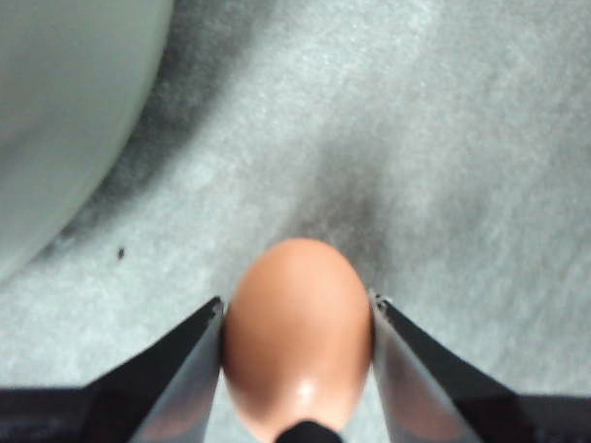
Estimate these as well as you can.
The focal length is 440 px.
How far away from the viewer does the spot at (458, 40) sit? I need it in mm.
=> Looks like 135 millimeters.
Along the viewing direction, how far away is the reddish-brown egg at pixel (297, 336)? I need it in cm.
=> Around 10 centimeters.
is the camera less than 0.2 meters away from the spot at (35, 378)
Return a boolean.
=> true
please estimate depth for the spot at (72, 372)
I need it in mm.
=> 155 millimeters, roughly.
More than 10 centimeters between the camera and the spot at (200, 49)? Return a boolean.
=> true
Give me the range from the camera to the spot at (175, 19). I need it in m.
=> 0.15 meters, roughly.
